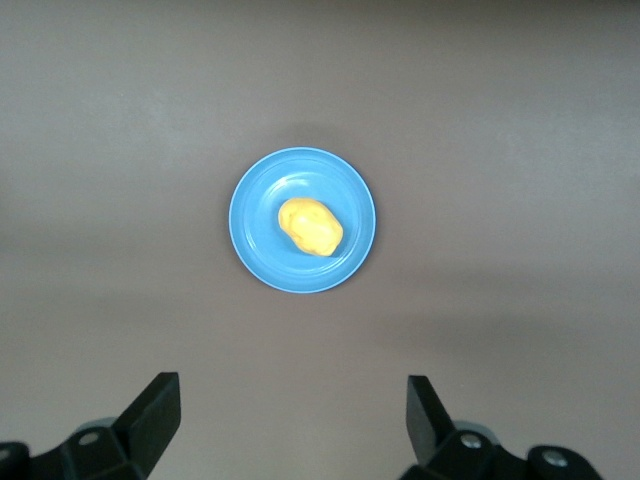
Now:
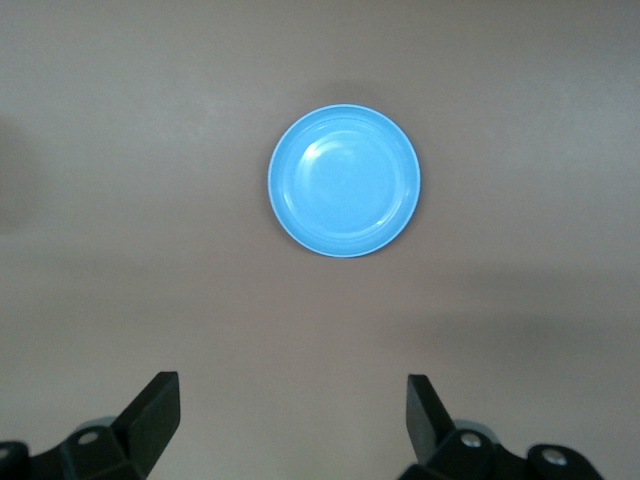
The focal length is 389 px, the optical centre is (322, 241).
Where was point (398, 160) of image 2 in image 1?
[355, 200]
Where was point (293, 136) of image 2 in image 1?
[254, 175]
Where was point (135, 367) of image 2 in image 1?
[93, 398]
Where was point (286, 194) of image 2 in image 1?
[247, 230]
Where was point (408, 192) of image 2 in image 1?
[364, 231]
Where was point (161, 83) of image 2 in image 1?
[124, 118]
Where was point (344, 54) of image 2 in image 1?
[305, 97]
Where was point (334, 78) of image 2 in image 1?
[295, 120]
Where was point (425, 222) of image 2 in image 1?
[381, 259]
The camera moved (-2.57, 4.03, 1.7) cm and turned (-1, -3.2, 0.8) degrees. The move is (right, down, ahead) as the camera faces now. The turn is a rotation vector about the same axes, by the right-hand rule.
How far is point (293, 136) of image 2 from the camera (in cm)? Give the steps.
Same point in image 1: (254, 175)
Lens distortion: small
Without the rotation = (254, 175) rotated by (1, 3.2, -0.8) degrees = (275, 169)
Shift in y = 169 − 136 = 33 px
Pixels from centre = 169 − 241 = -72 px
Depth = (focal length × move down − pixels from centre × move ahead) ÷ shift = (389 × 4.03 − (-72) × 1.7) ÷ 33 = (1567.67 − (-122.4)) ÷ 33 = 1690.07 ÷ 33 = 51.2 cm
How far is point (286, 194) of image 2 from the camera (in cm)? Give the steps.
Same point in image 1: (247, 230)
Lens distortion: small
Without the rotation = (247, 230) rotated by (1, 3.2, -0.8) degrees = (269, 224)
Shift in y = 224 − 194 = 30 px
Pixels from centre = 224 − 241 = -17 px
Depth = (focal length × move down − pixels from centre × move ahead) ÷ shift = (389 × 4.03 − (-17) × 1.7) ÷ 30 = (1567.67 − (-28.9)) ÷ 30 = 1596.57 ÷ 30 = 53.2 cm
